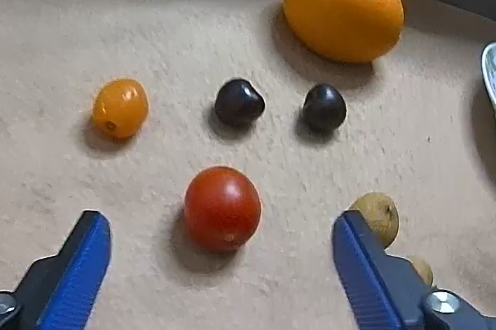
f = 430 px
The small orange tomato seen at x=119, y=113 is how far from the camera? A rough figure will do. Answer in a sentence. From the viewpoint of this photo, the small orange tomato seen at x=119, y=113 is 0.18 m away.
